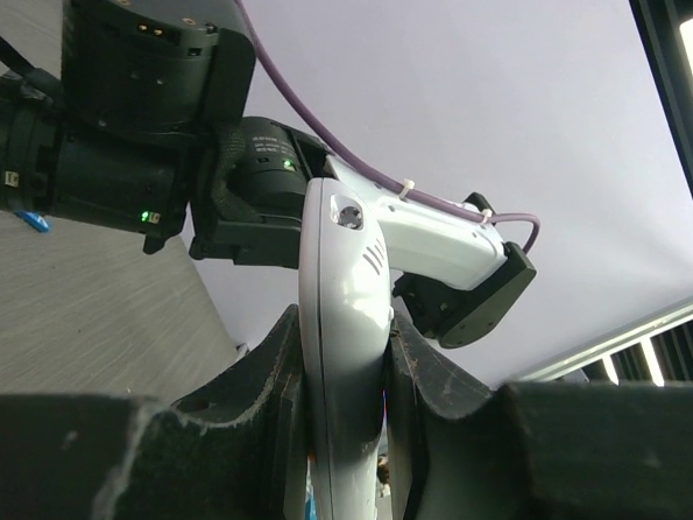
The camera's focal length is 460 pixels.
[request] Taking 600 mm as the threshold, is point (517, 372) beyond it from the camera?
[reply] yes
[request] Taking 400 mm as the threshold, is point (388, 85) beyond it from the camera?
[reply] yes
[request] Taking 60 mm as the threshold, is point (347, 330) beyond it from the camera?
[reply] yes
[request] Taking 540 mm as the threshold, is point (417, 317) beyond it from the camera?
[reply] no
[request] Taking 1900 mm as the threshold, is point (497, 168) beyond it from the camera?
[reply] no
